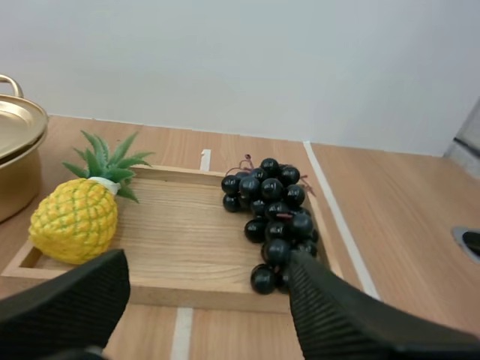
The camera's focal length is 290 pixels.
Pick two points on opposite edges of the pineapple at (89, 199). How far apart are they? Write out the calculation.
Physical size: about 12.6 cm
Edge pixels: (55, 258), (126, 139)
Size in pixels = sqrt((126 - 55)^2 + (258 - 139)^2) = 139 px
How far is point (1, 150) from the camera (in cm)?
24.0
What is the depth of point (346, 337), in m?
0.066
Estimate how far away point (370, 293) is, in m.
0.261
